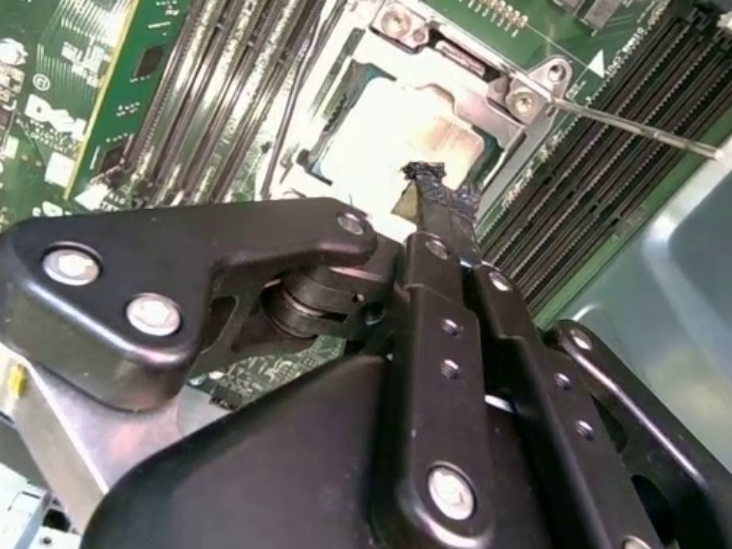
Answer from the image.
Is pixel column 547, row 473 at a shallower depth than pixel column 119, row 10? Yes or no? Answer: yes
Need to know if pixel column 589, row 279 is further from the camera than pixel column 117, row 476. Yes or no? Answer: yes
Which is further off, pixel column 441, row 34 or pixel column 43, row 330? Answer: pixel column 441, row 34
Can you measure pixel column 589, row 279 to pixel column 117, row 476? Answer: 191 millimeters
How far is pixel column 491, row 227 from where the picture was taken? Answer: 207 millimeters
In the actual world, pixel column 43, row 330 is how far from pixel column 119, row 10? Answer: 140 millimeters
